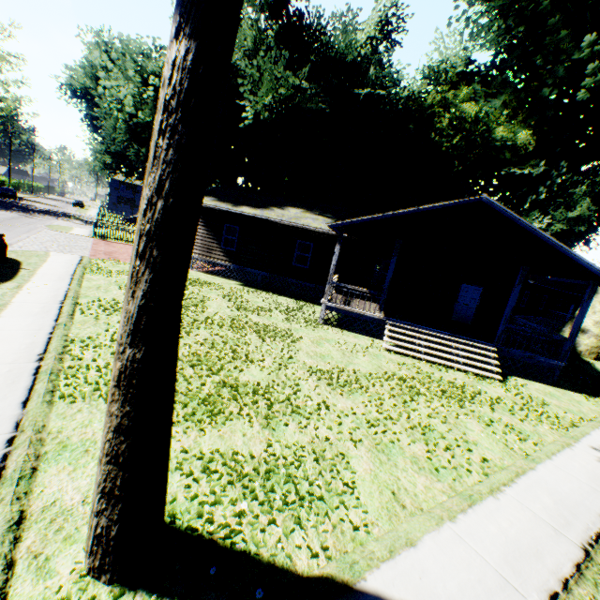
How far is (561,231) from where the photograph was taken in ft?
185

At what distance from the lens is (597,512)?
17.3ft

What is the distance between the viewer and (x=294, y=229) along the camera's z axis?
61.5 feet

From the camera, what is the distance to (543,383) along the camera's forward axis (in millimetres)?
12484

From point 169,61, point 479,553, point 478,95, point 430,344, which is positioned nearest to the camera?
point 169,61

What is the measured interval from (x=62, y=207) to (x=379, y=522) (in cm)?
6958

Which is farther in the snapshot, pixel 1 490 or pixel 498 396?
pixel 498 396

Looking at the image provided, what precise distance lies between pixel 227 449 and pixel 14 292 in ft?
30.0

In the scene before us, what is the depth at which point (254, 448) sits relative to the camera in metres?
5.09

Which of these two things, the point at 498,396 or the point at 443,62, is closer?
the point at 498,396

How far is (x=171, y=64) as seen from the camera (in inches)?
82.8

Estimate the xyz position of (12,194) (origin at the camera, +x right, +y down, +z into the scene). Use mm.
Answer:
(-44688, -16403, 46656)

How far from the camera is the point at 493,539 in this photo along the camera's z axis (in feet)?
13.9

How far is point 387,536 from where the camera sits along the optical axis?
3949 mm

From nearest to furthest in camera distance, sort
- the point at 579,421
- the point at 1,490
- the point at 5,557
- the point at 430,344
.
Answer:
the point at 5,557 → the point at 1,490 → the point at 579,421 → the point at 430,344

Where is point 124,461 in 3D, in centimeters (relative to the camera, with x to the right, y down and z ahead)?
(-156, 143, 266)

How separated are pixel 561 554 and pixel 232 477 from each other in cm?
477

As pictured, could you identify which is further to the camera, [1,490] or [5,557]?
[1,490]

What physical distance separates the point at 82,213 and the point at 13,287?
50.4 meters

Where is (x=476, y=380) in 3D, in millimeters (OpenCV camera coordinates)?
(6535, 2964, 11094)

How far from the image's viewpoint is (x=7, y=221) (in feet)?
78.0

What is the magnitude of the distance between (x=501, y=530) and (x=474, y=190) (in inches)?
1232

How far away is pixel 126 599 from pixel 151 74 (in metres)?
26.1
